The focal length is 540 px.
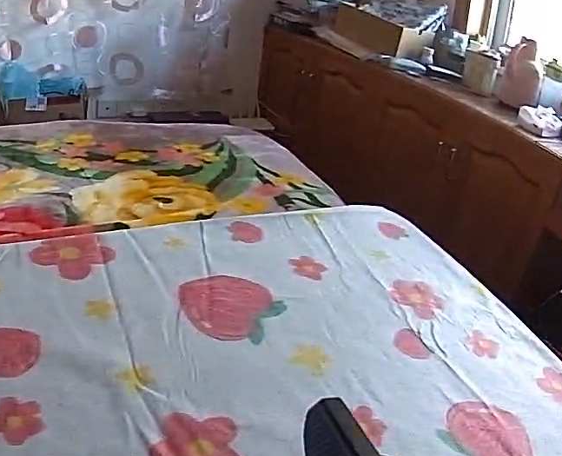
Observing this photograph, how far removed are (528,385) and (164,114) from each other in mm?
1977

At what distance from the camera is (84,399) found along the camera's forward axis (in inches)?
10.93

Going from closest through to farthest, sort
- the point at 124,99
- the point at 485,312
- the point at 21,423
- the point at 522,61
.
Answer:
the point at 21,423 < the point at 485,312 < the point at 522,61 < the point at 124,99

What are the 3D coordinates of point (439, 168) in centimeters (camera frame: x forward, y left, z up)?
(162.8, -50.1, 18.8)

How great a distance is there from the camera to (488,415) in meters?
0.34

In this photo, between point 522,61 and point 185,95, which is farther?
point 185,95

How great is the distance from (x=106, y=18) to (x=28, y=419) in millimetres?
1942

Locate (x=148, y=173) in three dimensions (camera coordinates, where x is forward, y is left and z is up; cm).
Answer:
(122.9, 30.6, 13.0)

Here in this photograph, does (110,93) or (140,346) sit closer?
(140,346)

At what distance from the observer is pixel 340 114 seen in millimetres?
1960

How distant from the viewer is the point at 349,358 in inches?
14.35

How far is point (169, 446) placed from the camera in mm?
267

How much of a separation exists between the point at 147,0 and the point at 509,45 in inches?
54.96

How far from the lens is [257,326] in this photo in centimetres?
37.2

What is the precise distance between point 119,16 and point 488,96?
1376 mm

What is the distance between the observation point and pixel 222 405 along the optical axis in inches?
11.86

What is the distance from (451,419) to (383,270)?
0.17m

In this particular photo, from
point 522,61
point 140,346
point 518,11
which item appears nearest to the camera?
point 140,346

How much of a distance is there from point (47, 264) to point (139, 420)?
0.529 ft

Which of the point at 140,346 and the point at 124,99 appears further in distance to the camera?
the point at 124,99

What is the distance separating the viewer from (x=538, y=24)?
1751 millimetres

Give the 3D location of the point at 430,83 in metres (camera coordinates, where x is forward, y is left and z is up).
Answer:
(1.660, -0.498, 0.459)

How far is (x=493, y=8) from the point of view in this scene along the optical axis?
73.13 inches
